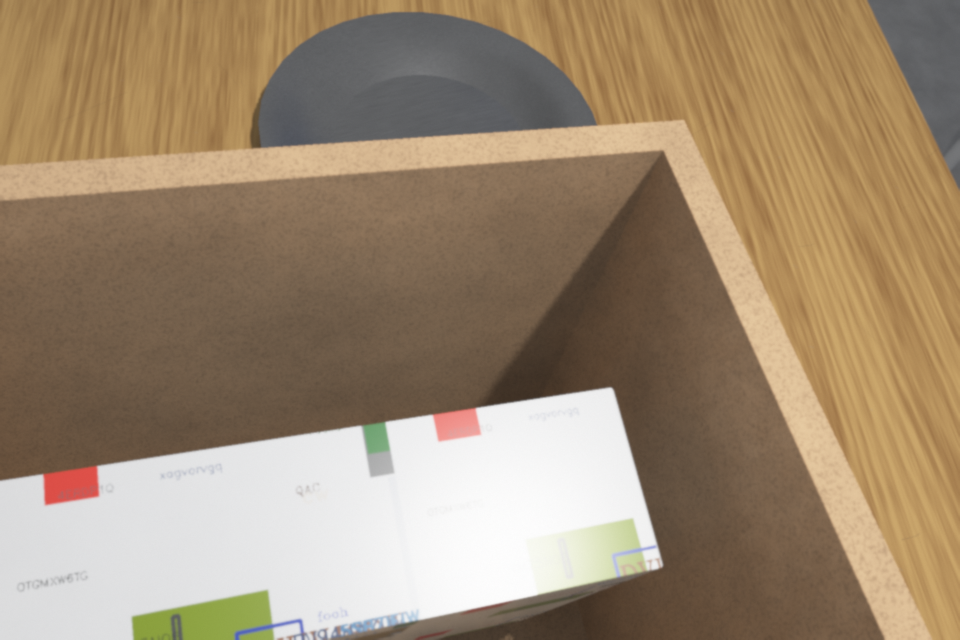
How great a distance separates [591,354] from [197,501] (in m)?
0.183

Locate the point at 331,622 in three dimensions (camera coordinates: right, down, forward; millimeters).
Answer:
(-41, 83, 247)

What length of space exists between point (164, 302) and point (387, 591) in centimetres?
12.5

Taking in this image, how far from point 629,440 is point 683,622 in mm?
70

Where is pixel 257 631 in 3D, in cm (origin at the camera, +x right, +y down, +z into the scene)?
(-6.0, 8.4, 24.3)

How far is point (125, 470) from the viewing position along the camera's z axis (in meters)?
0.252

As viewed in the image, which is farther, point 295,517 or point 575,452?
point 575,452

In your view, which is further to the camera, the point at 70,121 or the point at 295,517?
the point at 70,121

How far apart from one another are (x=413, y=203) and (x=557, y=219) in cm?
5.6

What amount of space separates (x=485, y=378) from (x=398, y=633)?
14.4cm

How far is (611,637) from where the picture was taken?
0.396 meters

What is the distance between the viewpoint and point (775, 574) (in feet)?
0.868

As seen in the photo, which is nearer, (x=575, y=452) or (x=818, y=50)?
(x=575, y=452)

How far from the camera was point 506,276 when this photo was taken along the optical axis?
0.343 m

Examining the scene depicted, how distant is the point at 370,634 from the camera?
0.268 m

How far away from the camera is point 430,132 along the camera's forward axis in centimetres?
58.0

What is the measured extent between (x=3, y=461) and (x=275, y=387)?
4.54 inches

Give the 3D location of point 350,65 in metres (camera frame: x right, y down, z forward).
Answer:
(-0.085, -0.167, 0.591)

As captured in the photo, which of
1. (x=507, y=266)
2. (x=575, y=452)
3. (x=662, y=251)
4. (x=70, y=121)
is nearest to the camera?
(x=575, y=452)

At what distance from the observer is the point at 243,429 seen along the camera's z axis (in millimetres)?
399

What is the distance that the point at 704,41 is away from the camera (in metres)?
0.683

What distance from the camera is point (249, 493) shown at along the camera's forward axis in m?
0.257

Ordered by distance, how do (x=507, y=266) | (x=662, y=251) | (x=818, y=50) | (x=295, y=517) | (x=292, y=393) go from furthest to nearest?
(x=818, y=50)
(x=292, y=393)
(x=507, y=266)
(x=662, y=251)
(x=295, y=517)
